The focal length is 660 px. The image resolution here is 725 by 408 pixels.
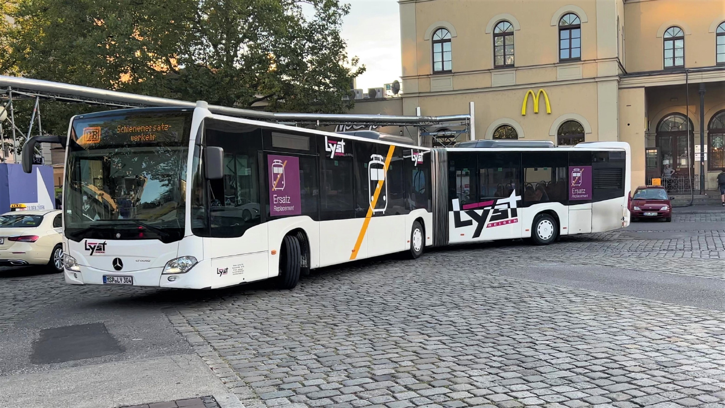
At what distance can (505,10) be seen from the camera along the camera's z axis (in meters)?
33.8

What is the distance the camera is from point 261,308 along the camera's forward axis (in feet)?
30.1

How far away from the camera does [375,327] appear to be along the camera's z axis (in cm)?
766

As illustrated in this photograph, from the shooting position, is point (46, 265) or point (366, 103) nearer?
point (46, 265)

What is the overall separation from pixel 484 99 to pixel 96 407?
31.2 m

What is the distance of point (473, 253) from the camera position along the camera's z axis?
54.9 ft

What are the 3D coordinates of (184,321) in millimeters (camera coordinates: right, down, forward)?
(-2209, 1463, 8234)

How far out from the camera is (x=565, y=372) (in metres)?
5.60

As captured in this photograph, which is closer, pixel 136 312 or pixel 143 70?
pixel 136 312

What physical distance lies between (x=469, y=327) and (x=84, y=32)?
26.3m

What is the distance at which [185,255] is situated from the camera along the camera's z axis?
8836mm

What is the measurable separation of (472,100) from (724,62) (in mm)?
14013

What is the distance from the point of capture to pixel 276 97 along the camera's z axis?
31609mm

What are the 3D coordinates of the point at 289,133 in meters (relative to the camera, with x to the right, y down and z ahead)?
(-1.21, -1.17, 11.02)

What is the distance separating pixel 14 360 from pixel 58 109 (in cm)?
2394

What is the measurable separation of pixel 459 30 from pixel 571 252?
825 inches

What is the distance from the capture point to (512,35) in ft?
111

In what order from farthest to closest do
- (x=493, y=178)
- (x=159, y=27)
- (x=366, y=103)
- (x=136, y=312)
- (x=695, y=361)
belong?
1. (x=366, y=103)
2. (x=159, y=27)
3. (x=493, y=178)
4. (x=136, y=312)
5. (x=695, y=361)

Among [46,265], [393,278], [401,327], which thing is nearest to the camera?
[401,327]

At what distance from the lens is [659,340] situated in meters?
6.67

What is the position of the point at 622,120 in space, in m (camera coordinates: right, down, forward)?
(13.14, -4.22, 33.44)

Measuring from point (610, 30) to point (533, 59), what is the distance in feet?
12.5

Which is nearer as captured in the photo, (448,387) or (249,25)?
(448,387)
